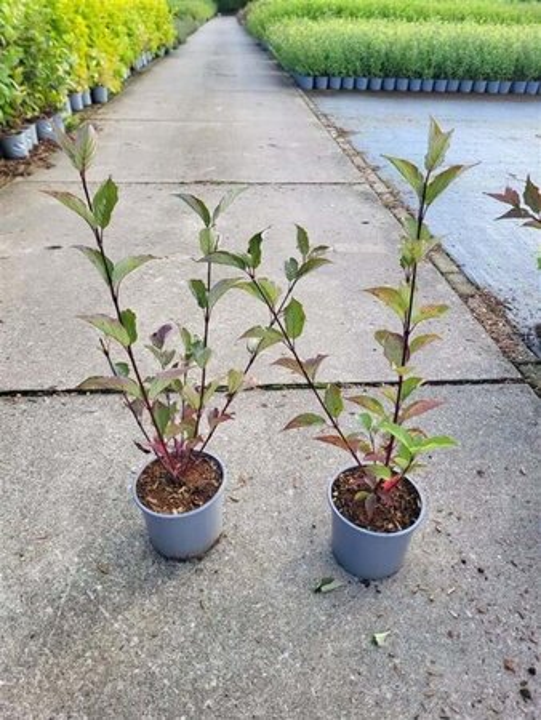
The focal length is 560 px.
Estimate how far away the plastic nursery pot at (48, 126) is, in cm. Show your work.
Edges: (36, 126), (64, 126)
Actual size: about 24.9 cm
Size in the image = 64 - 36 = 28 px
Distance = focal length * actual size / size in the image = 560 * 24.9 / 28 = 498.0 cm
